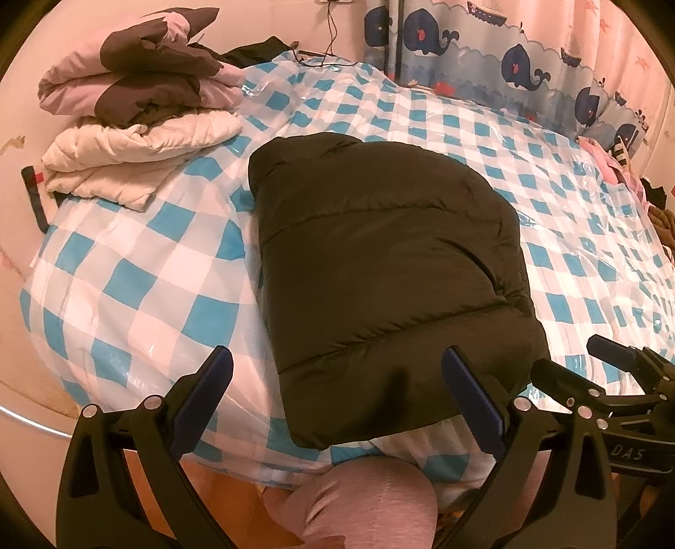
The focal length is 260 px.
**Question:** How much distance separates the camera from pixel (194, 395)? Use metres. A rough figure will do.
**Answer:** approx. 0.07 metres

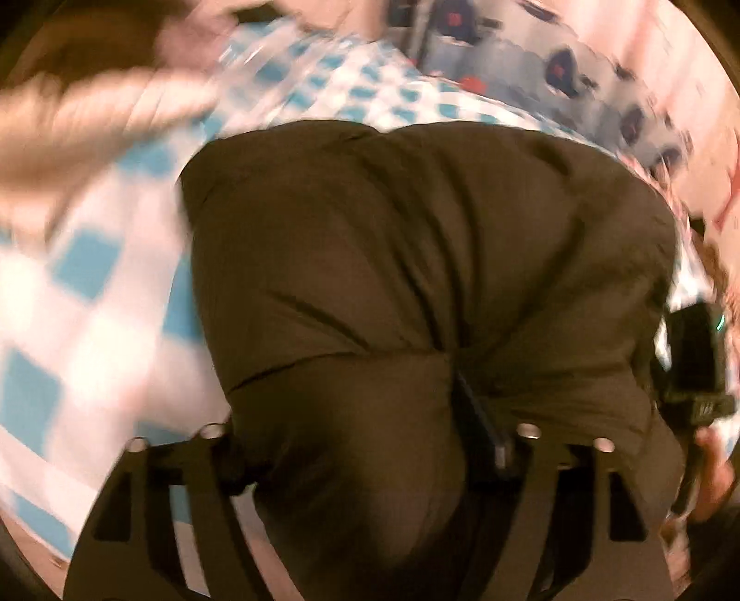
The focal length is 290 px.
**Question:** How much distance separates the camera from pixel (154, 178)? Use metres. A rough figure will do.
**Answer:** approx. 0.18 metres

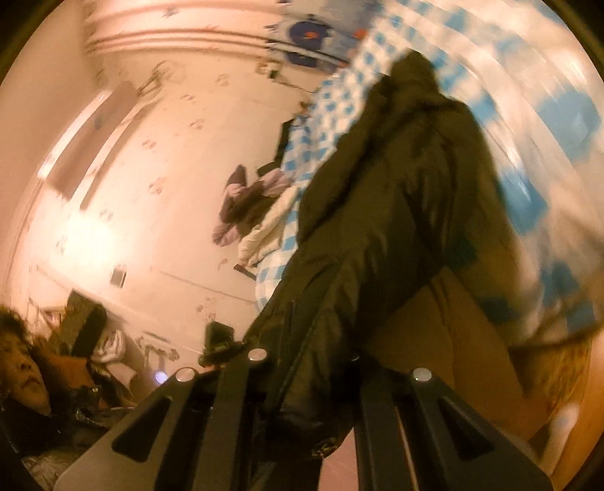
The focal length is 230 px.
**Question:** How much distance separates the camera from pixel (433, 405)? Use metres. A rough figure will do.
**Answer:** approx. 0.05 metres

